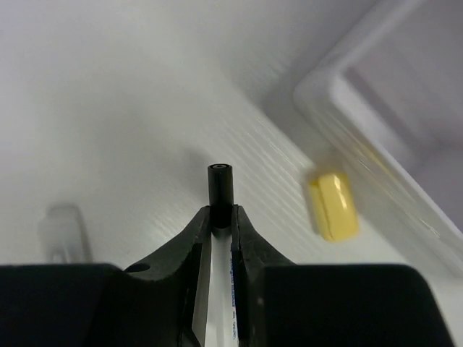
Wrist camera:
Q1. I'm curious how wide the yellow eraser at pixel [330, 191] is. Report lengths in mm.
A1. Something like 23 millimeters.

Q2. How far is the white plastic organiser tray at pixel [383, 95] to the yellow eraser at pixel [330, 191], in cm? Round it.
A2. About 6 centimeters.

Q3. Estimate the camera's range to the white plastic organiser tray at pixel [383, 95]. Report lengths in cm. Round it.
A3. The depth is 16 centimeters.

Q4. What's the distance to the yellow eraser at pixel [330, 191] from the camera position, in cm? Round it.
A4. It's roughly 16 centimeters from the lens.

